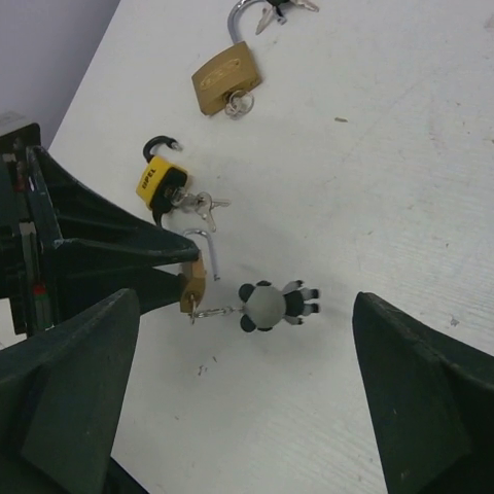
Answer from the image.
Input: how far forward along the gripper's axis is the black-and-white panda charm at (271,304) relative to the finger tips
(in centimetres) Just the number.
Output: 7.0
